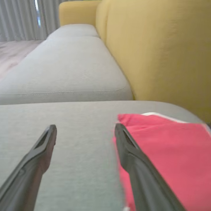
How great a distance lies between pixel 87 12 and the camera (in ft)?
7.56

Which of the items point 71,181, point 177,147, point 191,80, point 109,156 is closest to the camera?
point 71,181

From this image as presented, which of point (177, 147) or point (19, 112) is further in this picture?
point (19, 112)

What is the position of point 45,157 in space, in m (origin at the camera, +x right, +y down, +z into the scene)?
(-0.033, 0.029, 0.075)

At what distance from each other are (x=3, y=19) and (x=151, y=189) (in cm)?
401.6

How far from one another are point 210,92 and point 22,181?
60.6 cm

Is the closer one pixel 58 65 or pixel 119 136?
pixel 119 136

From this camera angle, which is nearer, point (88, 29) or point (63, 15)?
point (88, 29)

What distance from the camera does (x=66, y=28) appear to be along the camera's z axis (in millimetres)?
1859

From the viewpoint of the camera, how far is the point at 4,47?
2.54 metres

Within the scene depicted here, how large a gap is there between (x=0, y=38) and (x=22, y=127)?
3.84m

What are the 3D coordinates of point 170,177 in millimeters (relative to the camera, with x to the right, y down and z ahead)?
(79, 88, 180)

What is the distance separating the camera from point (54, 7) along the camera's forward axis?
2.94 m

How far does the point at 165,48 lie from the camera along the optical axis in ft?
1.47

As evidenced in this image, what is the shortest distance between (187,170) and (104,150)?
11.5 centimetres

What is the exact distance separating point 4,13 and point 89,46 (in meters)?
3.12

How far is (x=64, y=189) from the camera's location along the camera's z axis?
17.7cm

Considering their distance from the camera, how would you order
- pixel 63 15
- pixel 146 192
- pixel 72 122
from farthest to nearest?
pixel 63 15, pixel 72 122, pixel 146 192

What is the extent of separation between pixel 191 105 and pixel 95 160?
0.45m

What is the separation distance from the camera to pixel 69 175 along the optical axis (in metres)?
0.19

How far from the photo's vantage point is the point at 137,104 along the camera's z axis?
0.41 metres

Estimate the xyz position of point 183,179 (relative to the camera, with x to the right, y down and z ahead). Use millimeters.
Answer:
(93, 89, 179)

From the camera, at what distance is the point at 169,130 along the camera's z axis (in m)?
0.22
